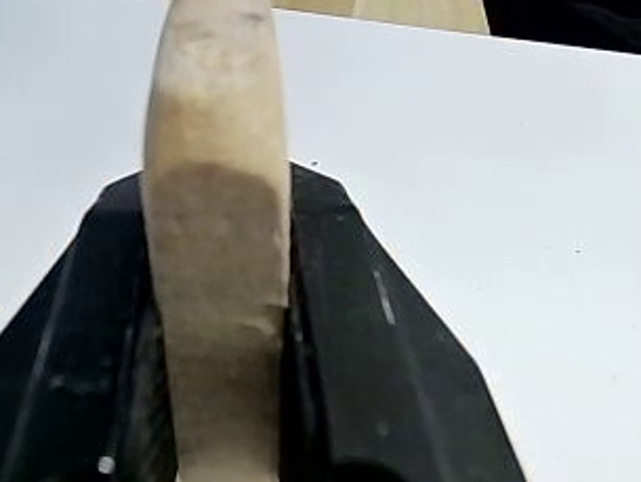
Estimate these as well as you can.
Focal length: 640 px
Question: Of the two, the spot at pixel (597, 257) and the spot at pixel (120, 337), which is closest to the camera?
Answer: spot at pixel (120, 337)

Question: So how far away from us is the spot at pixel (190, 97) in this picture in cm?
Answer: 5.5

Question: Where along the depth axis is the spot at pixel (265, 440), counting from the camera in cm?
Answer: 7.3

Question: From the camera, how far is the spot at pixel (261, 268) in cm?
Answer: 6.1

Question: distance the spot at pixel (333, 238) and the spot at pixel (265, 440)
Report lengths in cm.
Answer: 2.3

Question: Estimate the true distance between the spot at pixel (597, 257) and the spot at pixel (120, 337). Report lengths in cm.
Answer: 21.3

Question: I'm wondering how far the spot at pixel (261, 268) is from the spot at pixel (190, 97). Report lengths in cm.
Answer: 1.7

